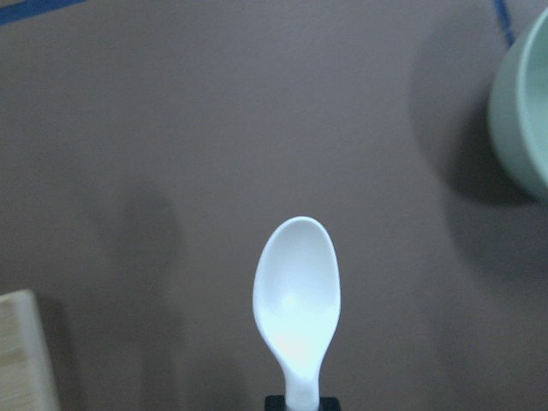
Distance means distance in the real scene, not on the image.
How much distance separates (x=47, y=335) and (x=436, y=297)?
26.1 cm

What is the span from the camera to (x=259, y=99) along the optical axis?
273 millimetres

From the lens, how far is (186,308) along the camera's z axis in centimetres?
26.1

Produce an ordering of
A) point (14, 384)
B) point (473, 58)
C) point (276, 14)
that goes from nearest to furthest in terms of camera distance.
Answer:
point (14, 384), point (276, 14), point (473, 58)

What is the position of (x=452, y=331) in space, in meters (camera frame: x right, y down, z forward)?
(0.128, 0.089, 0.287)

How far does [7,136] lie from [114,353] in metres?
0.15

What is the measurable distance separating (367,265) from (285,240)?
0.483 feet

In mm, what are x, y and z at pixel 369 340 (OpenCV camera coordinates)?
(66, 92, 277)

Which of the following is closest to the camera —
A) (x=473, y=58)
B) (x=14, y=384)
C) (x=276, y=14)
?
(x=14, y=384)

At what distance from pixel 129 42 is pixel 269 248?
196 millimetres

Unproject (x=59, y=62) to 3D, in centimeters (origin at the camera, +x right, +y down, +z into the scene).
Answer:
(-13.9, -9.4, 25.8)

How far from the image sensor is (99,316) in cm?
25.5

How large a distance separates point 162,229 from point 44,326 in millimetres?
94

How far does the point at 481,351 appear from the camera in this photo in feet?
0.95

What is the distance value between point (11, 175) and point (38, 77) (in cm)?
6.6

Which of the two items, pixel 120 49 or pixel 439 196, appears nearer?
pixel 120 49

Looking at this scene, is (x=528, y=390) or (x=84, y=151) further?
(x=528, y=390)

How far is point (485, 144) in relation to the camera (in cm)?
29.7

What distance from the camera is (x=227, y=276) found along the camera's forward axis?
0.867 feet

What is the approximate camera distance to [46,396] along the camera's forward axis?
24.2 centimetres

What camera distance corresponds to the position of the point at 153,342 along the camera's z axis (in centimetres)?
25.8

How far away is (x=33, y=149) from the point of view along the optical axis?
254mm
